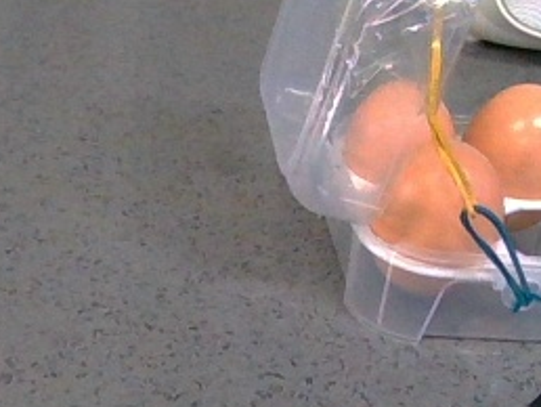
[INFO] farther from viewpoint point (68,261) vs point (131,357): point (68,261)
[INFO] distance between point (363,91) and point (131,357) (mm): 107
[INFO] point (112,152) distance from viewpoint (mm): 376
[INFO] point (103,361) range from camera (mm): 257
[INFO] measured distance point (103,361) to point (303,191) (mm): 82
[INFO] depth reading for point (152,45) (mm): 494
